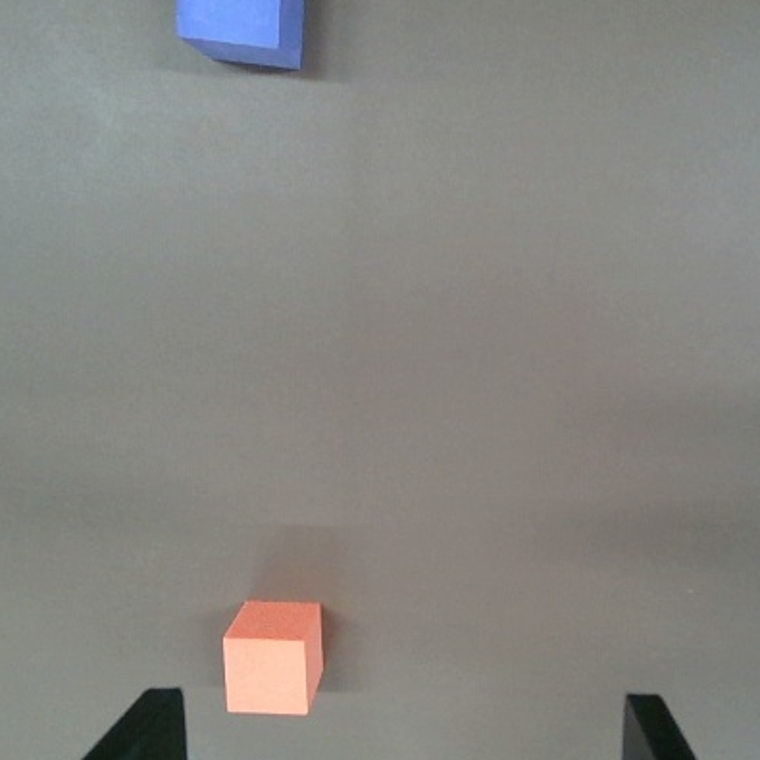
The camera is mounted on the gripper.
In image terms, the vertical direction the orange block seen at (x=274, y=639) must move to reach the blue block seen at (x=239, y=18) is up.
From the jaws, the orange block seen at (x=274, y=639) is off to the left as seen in the photo.
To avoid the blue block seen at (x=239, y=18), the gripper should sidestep right.
